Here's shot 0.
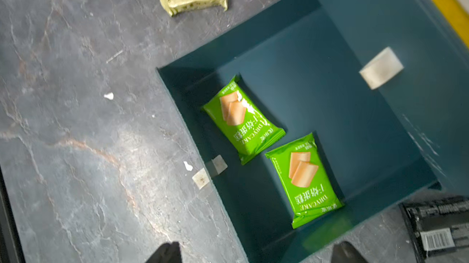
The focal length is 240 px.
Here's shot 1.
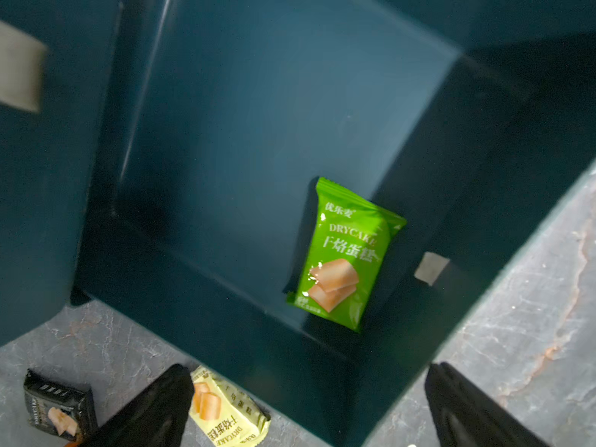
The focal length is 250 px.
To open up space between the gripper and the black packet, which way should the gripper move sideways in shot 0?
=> left
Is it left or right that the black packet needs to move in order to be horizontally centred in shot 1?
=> right
